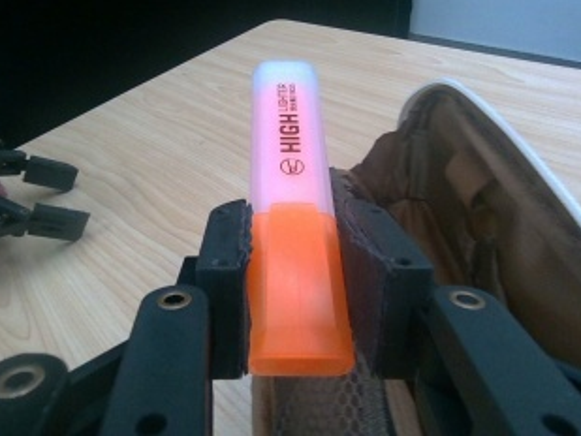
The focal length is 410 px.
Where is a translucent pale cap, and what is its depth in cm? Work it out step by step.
Location: (288, 138)
Endpoints: (252, 138), (324, 138)
Apparent size = 324 - 252 = 72 px
Physical size: about 2.2 cm
Depth = focal length * physical size / apparent size = 410 * 2.2 / 72 = 12.5 cm
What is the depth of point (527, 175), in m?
0.139
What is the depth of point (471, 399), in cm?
5.4
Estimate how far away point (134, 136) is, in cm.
43.0
